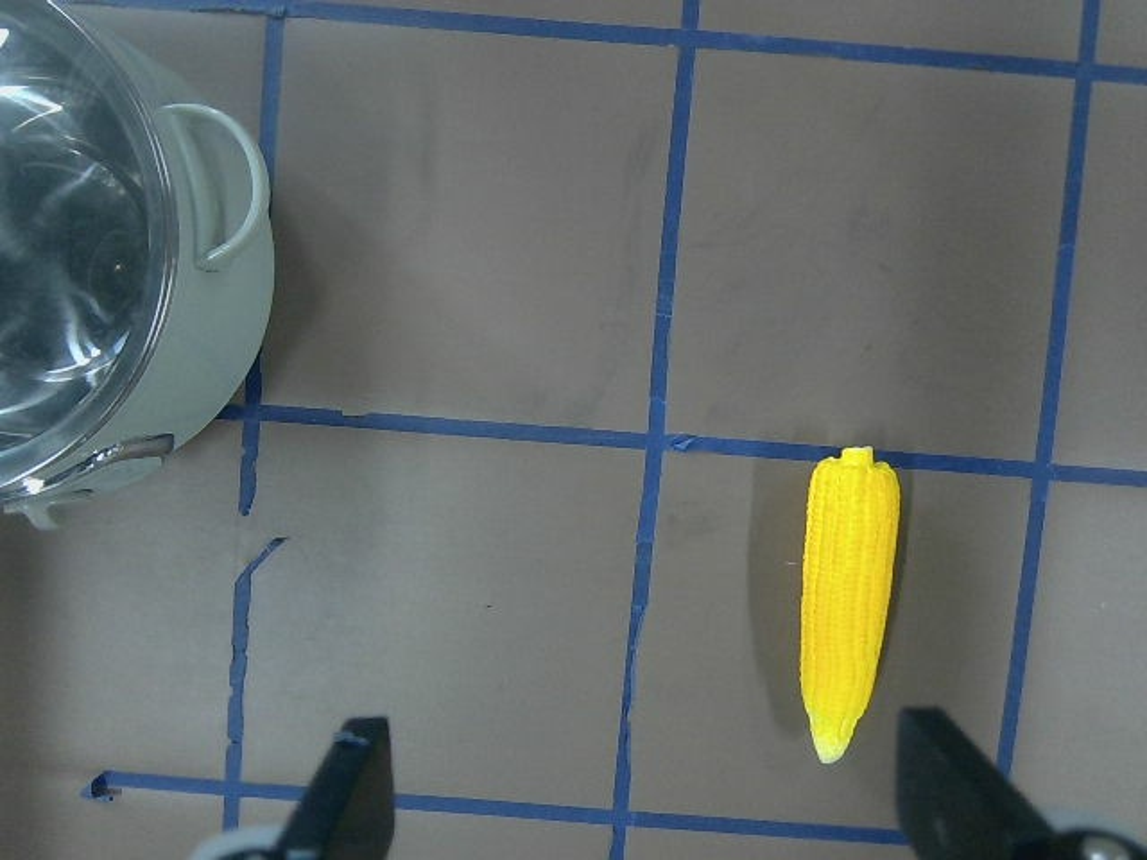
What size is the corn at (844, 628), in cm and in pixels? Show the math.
Actual size ≈ 18.3 cm
Edge pixels: (836, 761), (857, 448)
Size in the image = √((857 − 836)² + (761 − 448)²) = 314 px
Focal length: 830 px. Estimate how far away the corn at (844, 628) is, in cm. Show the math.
Depth = focal length × actual size ÷ size in the image = 830 × 18.3 ÷ 314 = 48.4 cm
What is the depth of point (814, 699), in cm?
47.8
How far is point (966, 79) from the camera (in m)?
0.482
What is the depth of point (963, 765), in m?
0.123
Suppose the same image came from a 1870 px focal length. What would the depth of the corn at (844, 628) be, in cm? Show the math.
Depth = focal length × actual size ÷ size in the image = 1870 × 18.3 ÷ 314 = 109.0 cm
